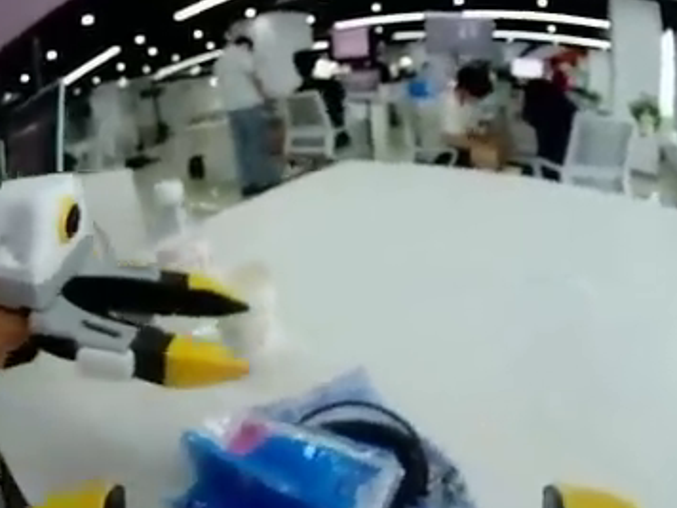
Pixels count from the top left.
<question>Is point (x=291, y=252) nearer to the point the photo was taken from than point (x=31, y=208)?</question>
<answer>no</answer>
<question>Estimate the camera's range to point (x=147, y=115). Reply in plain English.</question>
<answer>Seen from the camera, point (x=147, y=115) lies at a depth of 4.90 metres.</answer>
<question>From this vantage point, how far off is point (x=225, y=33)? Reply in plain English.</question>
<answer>The z-distance from the camera to point (x=225, y=33) is 4.91 metres.</answer>
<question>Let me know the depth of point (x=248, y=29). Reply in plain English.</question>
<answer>The distance between the lens and point (x=248, y=29) is 3.42 metres.</answer>
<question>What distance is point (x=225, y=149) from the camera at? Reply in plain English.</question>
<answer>The range from the camera to point (x=225, y=149) is 4.99 metres.</answer>
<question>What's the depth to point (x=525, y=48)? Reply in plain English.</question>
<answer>The distance from the camera to point (x=525, y=48) is 4.54 metres.</answer>
